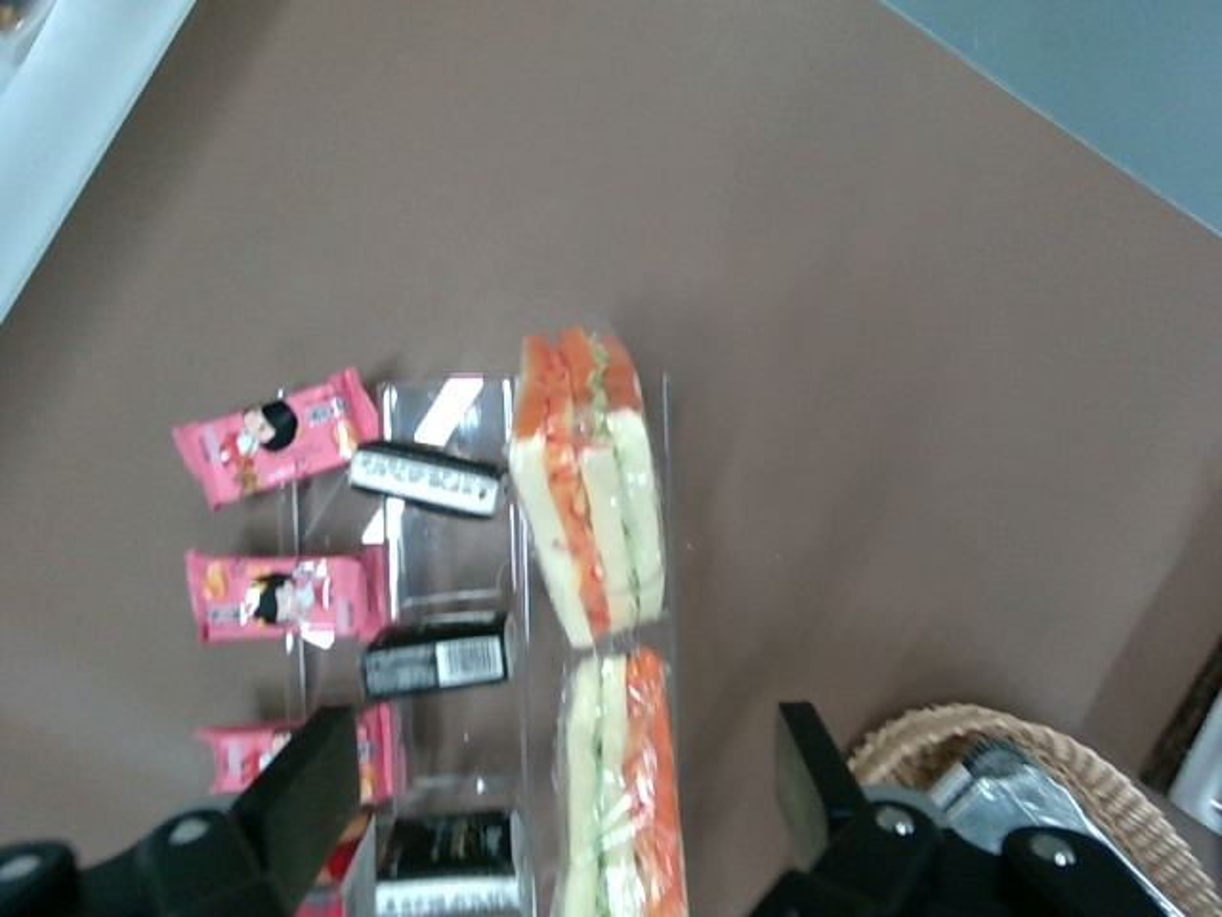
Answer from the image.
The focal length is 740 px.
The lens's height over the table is 517 mm.
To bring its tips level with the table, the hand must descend 363 mm.
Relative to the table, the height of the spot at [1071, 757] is 67 mm.
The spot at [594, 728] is 179 mm above the table.
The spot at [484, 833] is 114 mm above the table.
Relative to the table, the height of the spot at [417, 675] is 141 mm.
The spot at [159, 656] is 0 mm above the table.
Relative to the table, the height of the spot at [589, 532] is 219 mm.
